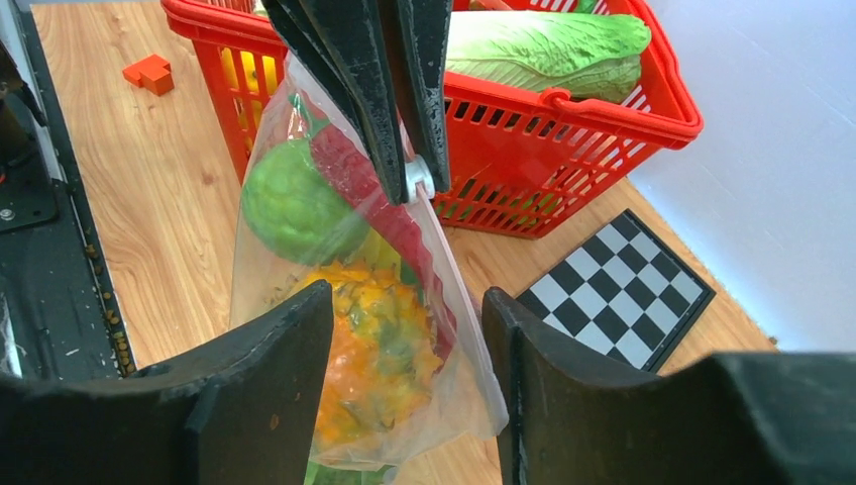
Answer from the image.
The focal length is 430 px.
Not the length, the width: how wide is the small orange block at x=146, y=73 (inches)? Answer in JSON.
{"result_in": 1.9}
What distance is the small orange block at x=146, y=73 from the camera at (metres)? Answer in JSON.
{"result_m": 0.529}
